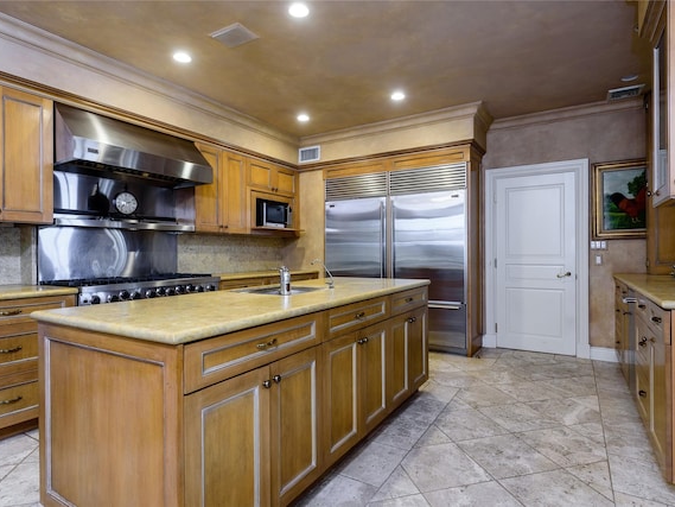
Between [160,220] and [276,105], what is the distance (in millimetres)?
1718

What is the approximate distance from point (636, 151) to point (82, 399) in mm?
5088

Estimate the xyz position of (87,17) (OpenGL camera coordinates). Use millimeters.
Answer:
(-1676, 1583, -2658)

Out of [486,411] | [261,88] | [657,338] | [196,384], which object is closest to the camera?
[196,384]

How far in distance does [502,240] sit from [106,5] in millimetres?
4349

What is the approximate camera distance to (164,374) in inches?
49.6

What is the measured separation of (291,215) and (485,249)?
8.31 ft

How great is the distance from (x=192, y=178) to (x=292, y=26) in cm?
170

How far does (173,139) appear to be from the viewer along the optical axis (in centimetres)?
384

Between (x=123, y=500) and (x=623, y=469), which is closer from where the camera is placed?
(x=123, y=500)

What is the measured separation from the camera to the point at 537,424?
2.65 m

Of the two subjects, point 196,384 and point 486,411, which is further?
point 486,411

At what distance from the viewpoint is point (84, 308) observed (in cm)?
172

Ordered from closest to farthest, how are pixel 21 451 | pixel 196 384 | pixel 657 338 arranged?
pixel 196 384 < pixel 657 338 < pixel 21 451

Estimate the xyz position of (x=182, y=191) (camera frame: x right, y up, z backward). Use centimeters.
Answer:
(-163, 65, -415)

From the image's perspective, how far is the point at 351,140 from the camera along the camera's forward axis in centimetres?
510

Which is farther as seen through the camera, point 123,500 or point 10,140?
point 10,140

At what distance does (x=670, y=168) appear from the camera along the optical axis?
6.41 ft

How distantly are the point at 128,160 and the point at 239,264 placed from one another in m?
2.05

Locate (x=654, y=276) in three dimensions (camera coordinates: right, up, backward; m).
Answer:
(2.89, -0.21, -3.53)

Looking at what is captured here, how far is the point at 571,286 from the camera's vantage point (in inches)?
171

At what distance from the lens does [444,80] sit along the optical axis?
11.8 ft

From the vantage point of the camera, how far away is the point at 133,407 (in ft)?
4.43
